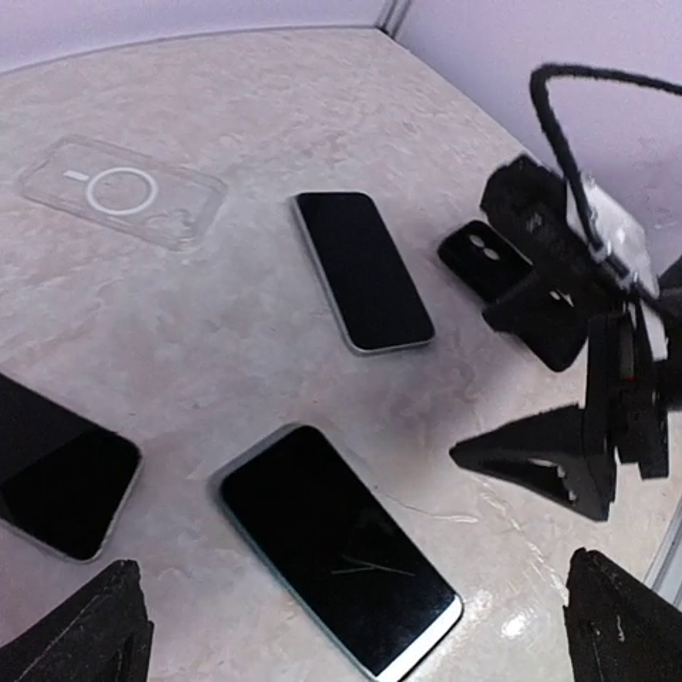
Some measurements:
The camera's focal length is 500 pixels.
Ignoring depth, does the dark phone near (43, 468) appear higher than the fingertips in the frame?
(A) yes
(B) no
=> A
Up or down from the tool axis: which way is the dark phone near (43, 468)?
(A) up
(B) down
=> B
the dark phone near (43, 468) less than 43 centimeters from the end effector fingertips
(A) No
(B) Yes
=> B
